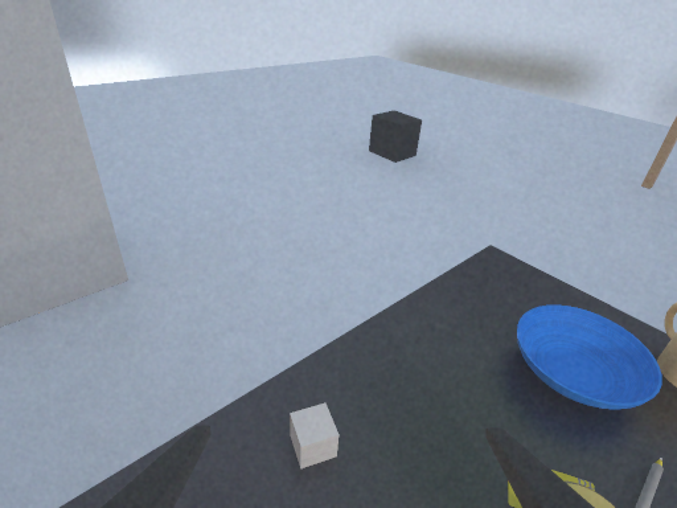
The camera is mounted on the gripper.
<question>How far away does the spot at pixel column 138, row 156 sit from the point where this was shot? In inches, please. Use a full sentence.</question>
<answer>The estimated depth of the spot at pixel column 138, row 156 from the camera is 101.6 inches.</answer>
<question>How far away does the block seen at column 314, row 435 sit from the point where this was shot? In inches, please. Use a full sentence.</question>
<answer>The estimated depth of the block seen at column 314, row 435 from the camera is 16.7 inches.</answer>
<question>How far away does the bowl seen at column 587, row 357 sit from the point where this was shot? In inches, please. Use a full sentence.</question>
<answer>The estimated depth of the bowl seen at column 587, row 357 from the camera is 22.9 inches.</answer>
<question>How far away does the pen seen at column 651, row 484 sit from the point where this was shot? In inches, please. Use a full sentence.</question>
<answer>The estimated depth of the pen seen at column 651, row 484 from the camera is 17.1 inches.</answer>
